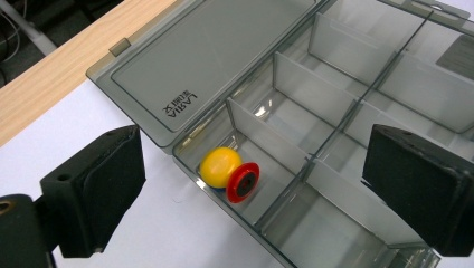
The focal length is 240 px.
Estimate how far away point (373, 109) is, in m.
0.141
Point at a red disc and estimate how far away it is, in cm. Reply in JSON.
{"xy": [244, 176], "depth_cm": 14.9}
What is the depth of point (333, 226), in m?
0.153
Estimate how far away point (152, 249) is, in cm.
16.0
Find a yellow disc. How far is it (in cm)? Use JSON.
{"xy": [221, 161], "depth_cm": 16.1}
